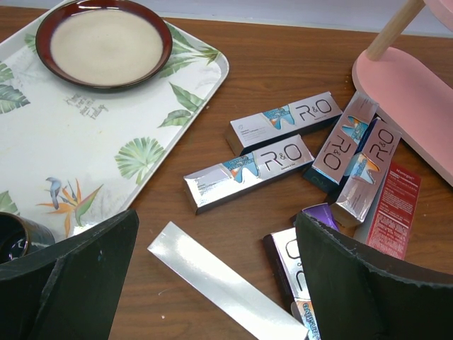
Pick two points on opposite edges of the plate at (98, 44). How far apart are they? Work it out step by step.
True span ≈ 20.2 cm
Edge pixels: (36, 44), (172, 44)
Apparent span = 172 − 36 = 136 px
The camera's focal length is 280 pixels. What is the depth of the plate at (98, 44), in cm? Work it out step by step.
Distance = focal length × true span / apparent span = 280 × 20.2 / 136 = 41.6 cm
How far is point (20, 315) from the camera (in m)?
0.064
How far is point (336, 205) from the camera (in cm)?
38.4
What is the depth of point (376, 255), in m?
0.088
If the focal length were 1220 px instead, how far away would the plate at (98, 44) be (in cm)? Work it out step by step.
Distance = focal length × true span / apparent span = 1220 × 20.2 / 136 = 181.2 cm
